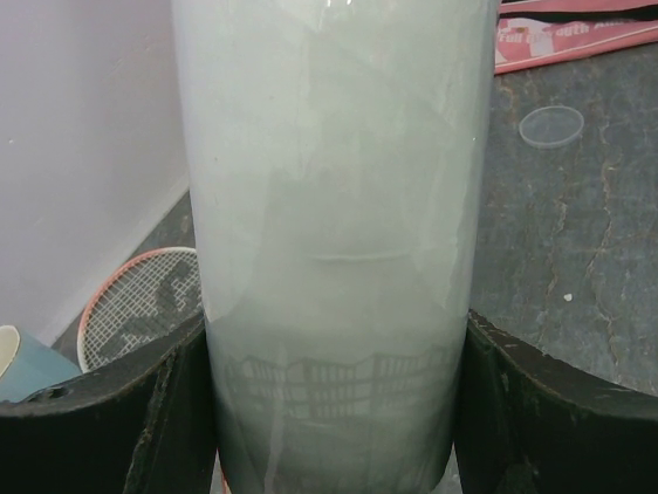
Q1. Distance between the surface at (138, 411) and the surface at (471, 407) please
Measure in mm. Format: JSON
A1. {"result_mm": 70}

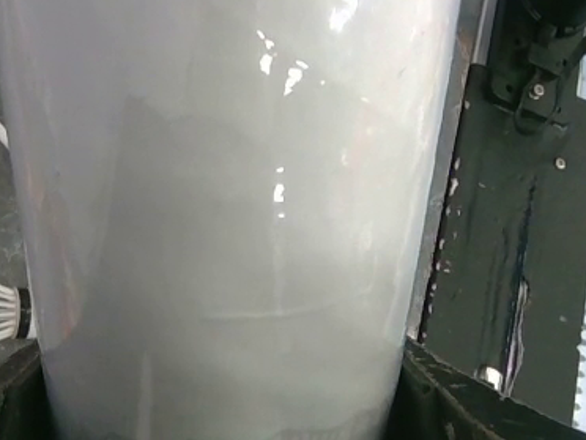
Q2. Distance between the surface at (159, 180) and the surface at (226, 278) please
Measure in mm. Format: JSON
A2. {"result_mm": 15}

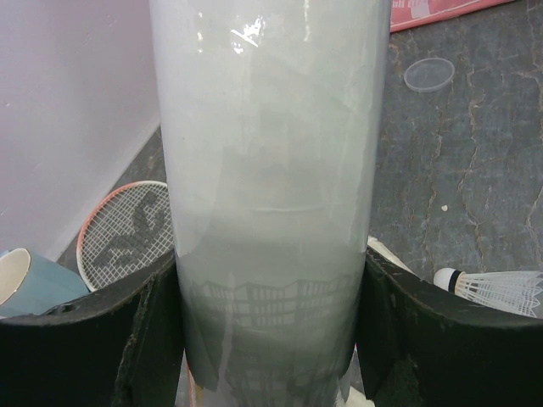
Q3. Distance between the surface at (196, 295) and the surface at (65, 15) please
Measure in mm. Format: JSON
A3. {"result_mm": 631}

